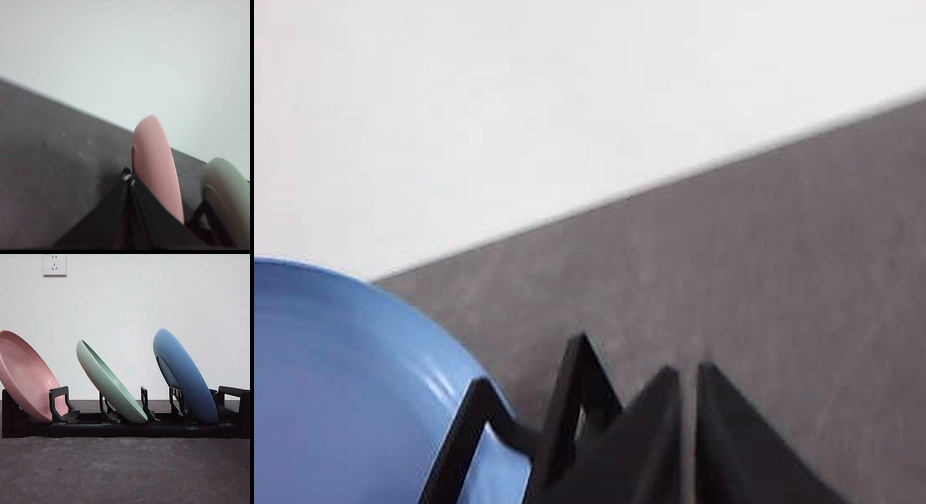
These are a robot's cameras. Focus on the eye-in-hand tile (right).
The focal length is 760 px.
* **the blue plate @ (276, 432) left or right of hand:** Left
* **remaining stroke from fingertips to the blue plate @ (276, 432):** 17.1 centimeters
